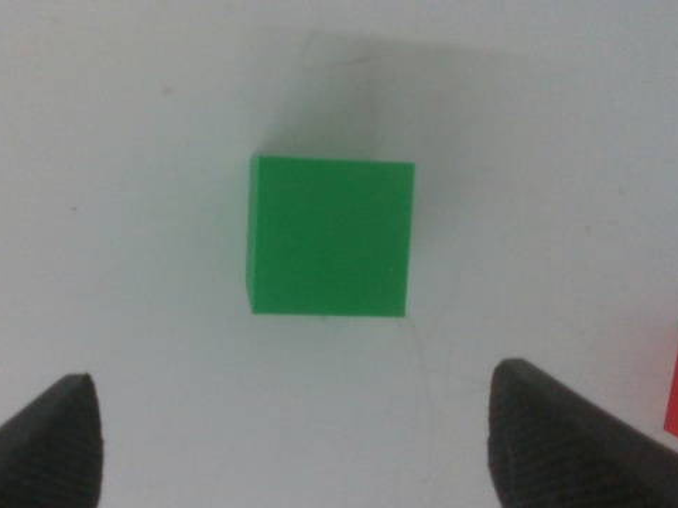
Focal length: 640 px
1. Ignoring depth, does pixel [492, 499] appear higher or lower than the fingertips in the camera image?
Pixel [492, 499] is lower in the camera image.
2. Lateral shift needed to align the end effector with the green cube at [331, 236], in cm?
Should be 1.2 cm right.
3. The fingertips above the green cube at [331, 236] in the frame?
No.
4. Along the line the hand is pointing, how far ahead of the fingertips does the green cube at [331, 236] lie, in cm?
8.9 cm along the approach axis.
